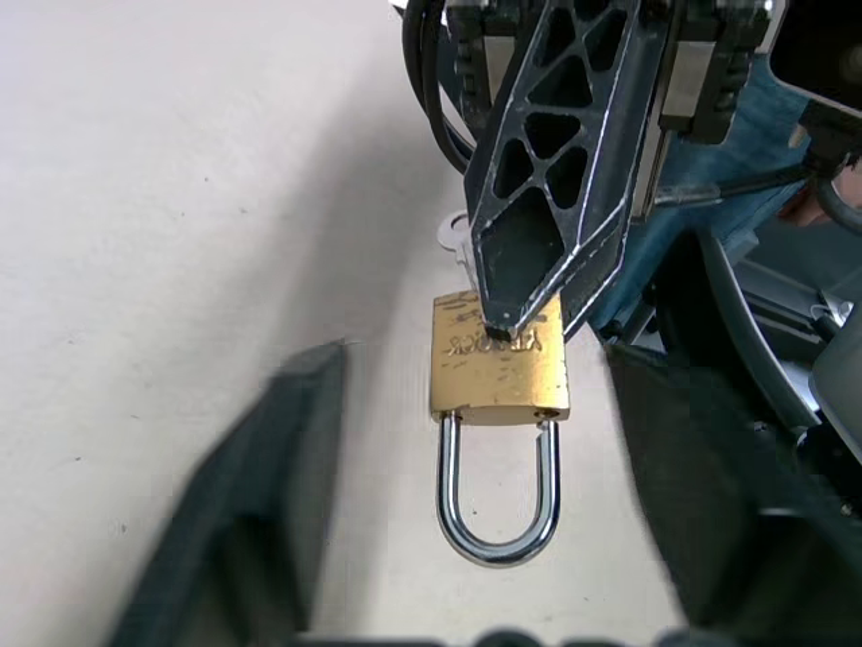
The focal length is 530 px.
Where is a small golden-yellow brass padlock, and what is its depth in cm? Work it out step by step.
Location: (489, 380)
Edge pixels: (433, 357), (565, 357)
Span in the image = 565 - 433 = 132 px
True span ≈ 2.3 cm
Depth = focal length × true span / span in the image = 530 × 2.3 / 132 = 9.2 cm
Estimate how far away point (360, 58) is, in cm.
34.2
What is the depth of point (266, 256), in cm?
21.1
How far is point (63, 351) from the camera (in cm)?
15.6
